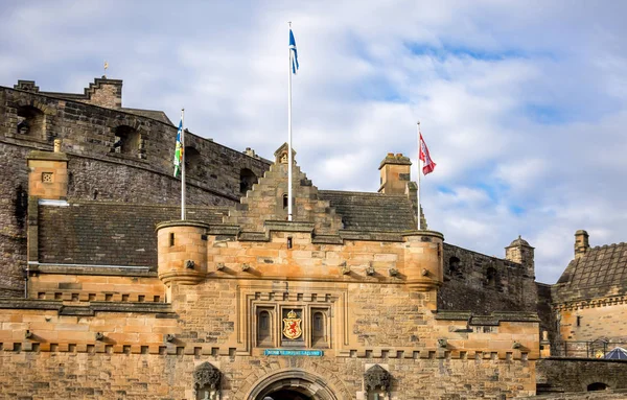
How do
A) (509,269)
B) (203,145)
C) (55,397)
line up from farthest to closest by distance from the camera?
(509,269) > (203,145) > (55,397)

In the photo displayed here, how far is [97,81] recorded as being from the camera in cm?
7119

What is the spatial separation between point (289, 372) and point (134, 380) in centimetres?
422

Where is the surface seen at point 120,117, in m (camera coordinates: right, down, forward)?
(-7.01, -3.00, 62.28)

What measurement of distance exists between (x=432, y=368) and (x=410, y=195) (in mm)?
11901

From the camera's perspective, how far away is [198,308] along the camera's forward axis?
151 ft

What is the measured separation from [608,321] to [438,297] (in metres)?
11.6

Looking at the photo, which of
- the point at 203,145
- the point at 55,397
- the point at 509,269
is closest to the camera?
the point at 55,397

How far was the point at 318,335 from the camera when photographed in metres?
46.9

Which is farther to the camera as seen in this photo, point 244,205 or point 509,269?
point 509,269

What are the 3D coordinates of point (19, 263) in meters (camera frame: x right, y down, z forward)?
(-9.77, 2.12, 56.91)

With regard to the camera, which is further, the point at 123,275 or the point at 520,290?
the point at 520,290

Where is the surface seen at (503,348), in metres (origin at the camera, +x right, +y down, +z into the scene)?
(5.24, 4.10, 47.34)

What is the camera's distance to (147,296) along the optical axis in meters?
49.2

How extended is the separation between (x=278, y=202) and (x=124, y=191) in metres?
13.7

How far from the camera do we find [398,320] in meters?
47.1

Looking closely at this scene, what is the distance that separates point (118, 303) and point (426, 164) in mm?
10656

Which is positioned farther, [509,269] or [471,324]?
[509,269]

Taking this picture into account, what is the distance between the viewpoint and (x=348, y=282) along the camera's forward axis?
4703cm

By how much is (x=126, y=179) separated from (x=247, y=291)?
646 inches

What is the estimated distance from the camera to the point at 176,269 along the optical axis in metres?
46.0

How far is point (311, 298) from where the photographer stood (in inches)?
1842

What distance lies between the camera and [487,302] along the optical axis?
73.7m
